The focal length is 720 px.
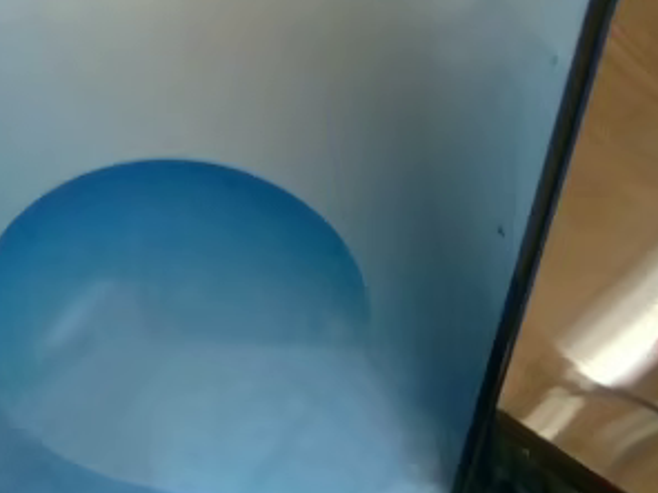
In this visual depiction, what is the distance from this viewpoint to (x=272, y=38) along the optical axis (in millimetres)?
67

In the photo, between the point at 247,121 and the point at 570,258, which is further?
the point at 570,258

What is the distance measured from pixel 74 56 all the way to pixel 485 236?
0.05 m

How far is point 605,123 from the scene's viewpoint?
13.10 inches

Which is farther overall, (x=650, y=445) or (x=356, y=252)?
(x=650, y=445)

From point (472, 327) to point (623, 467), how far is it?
2.657 ft

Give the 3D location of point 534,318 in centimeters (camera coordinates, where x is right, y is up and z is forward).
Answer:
(11.1, -3.9, 43.7)

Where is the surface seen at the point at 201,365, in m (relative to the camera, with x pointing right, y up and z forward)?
(-0.015, -0.014, 0.083)

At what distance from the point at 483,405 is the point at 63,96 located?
0.197ft

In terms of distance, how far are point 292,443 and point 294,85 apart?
0.04 m

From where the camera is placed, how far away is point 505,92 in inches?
2.87

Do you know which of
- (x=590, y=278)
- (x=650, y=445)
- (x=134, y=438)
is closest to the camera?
(x=134, y=438)

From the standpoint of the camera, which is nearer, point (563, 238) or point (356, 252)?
point (356, 252)

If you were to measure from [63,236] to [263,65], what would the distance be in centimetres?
2.7

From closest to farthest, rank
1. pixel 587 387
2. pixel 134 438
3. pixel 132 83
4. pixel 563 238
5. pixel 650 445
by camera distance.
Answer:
1. pixel 132 83
2. pixel 134 438
3. pixel 563 238
4. pixel 587 387
5. pixel 650 445

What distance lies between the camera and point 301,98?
0.07 m

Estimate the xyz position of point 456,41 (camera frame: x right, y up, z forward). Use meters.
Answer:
(0.012, 0.019, 0.070)

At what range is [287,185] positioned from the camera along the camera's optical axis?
7.4 centimetres

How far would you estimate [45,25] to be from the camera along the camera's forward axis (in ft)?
0.20

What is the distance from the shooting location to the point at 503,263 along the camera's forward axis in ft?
0.27

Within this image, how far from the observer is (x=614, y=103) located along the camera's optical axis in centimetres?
32.5

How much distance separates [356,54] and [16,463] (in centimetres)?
6.1

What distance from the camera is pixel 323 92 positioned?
7.0cm
